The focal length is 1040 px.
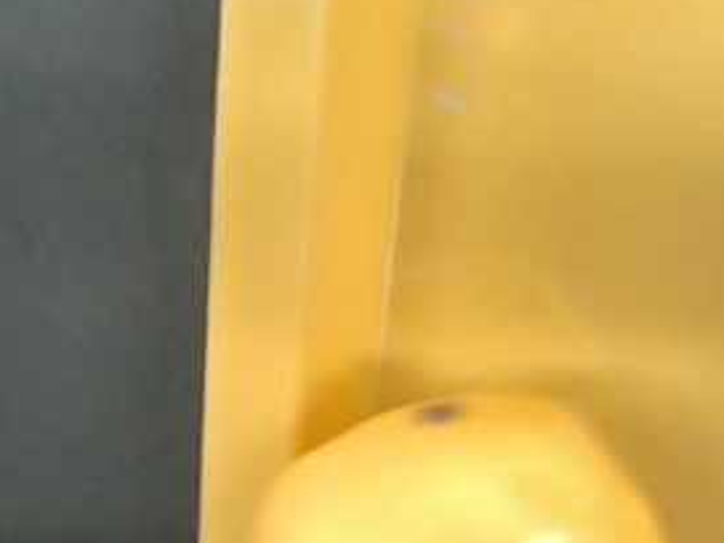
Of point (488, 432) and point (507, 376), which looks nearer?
point (488, 432)

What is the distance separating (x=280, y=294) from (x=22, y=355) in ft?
0.204

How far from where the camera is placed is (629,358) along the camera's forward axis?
17.8cm

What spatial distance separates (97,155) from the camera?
0.599 ft

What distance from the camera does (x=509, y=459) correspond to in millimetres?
138

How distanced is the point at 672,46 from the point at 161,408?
109 mm

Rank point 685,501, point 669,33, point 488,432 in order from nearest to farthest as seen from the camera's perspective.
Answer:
point 488,432
point 669,33
point 685,501

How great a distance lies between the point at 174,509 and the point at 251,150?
8.1cm

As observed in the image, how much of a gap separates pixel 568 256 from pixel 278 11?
0.062m

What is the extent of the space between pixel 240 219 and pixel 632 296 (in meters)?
0.068

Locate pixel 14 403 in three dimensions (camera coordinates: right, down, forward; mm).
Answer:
(-63, 25, 197)

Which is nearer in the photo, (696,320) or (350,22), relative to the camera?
(350,22)

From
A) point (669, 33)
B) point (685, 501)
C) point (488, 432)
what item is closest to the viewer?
point (488, 432)

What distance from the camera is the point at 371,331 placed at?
178mm

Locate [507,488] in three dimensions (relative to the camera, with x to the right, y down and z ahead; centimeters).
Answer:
(1.9, 2.9, 13.5)

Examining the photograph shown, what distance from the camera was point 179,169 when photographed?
0.596 feet

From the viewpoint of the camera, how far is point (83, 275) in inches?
7.42

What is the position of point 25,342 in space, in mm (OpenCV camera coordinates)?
(-59, 13, 193)

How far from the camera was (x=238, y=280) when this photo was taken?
0.156m

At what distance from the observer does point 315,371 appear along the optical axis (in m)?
0.164

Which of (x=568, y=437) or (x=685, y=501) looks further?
(x=685, y=501)

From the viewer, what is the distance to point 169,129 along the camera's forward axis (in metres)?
0.180
